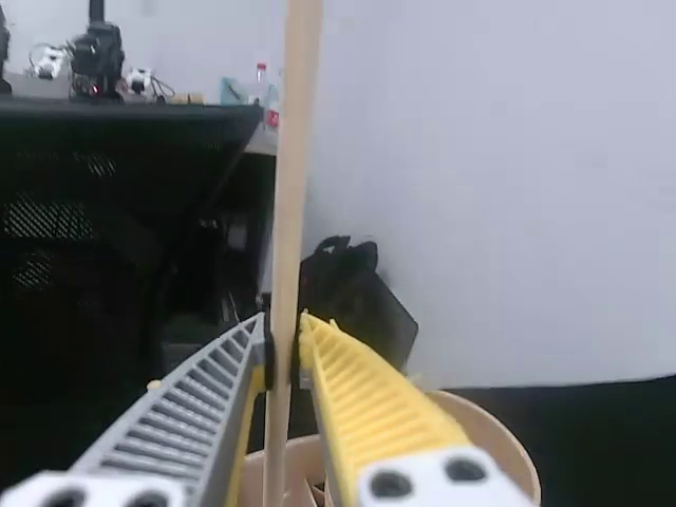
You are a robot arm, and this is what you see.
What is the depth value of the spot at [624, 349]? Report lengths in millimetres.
540 millimeters
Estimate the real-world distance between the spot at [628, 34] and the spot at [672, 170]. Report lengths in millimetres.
157 millimeters
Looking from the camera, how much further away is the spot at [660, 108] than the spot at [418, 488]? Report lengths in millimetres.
424 millimeters
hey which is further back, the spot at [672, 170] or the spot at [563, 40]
The spot at [563, 40]
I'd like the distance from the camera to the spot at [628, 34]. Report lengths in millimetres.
519 millimeters
